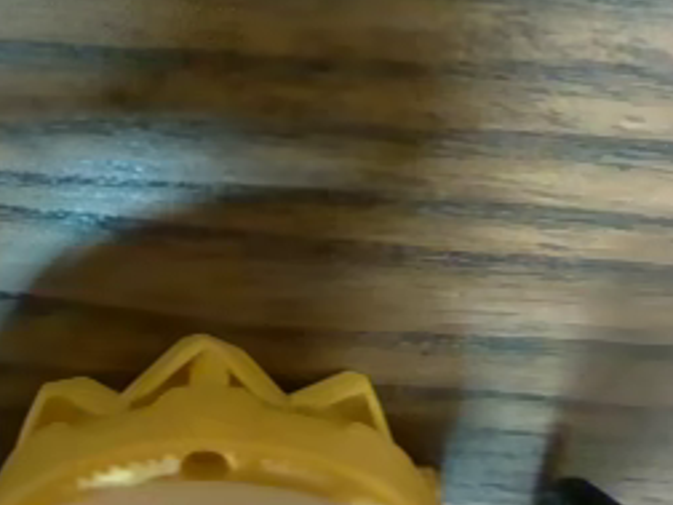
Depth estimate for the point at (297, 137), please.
approximately 7.6 cm
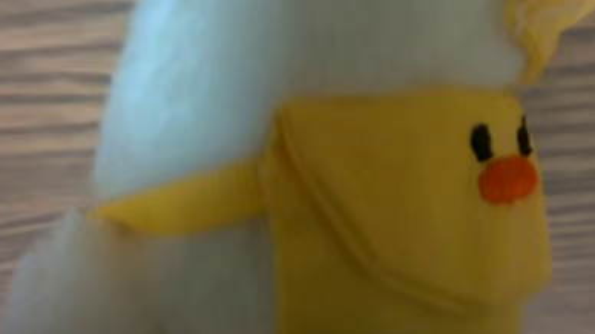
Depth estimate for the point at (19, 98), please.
approximately 12.4 cm
